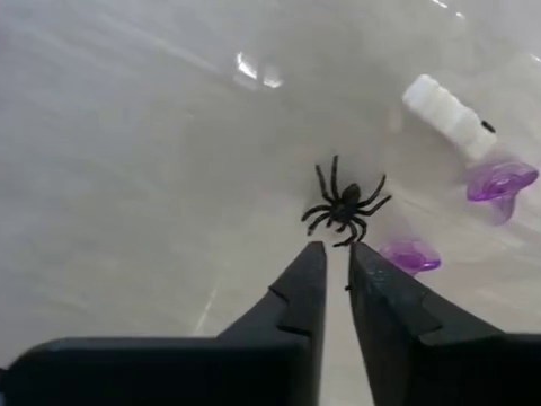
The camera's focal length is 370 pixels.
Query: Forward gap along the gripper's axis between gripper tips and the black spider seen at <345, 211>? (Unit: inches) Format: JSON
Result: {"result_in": 1.2}
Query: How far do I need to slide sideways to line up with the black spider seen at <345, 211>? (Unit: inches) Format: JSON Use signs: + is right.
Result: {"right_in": 0.1}
